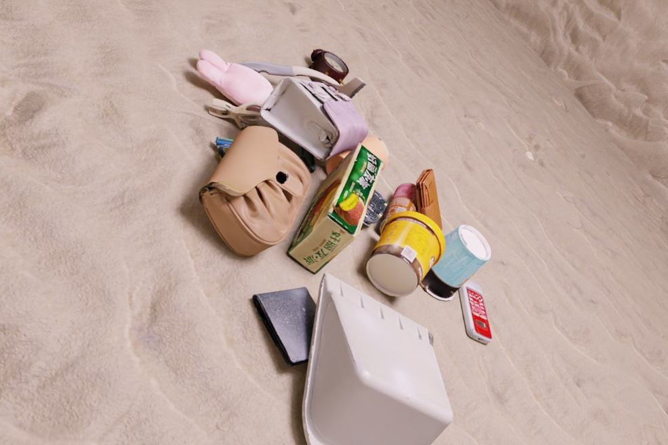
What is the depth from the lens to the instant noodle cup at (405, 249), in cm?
108.3
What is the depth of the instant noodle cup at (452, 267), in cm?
116.4
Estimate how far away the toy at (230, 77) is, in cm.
115.5
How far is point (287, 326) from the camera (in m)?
0.874
